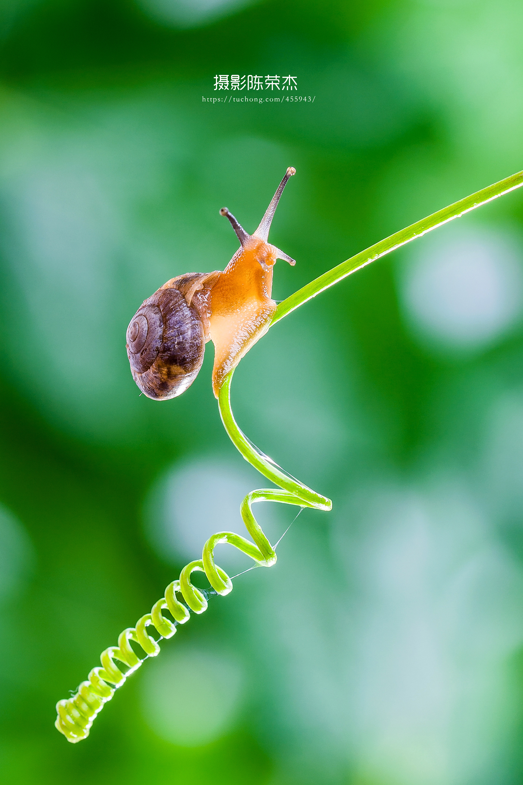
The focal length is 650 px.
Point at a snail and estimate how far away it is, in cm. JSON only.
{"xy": [206, 314], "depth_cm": 6.9}
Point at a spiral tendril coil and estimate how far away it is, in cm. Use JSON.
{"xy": [183, 588], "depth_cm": 6.3}
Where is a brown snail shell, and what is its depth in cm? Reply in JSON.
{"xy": [167, 339], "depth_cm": 6.4}
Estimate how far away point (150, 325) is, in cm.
6.5
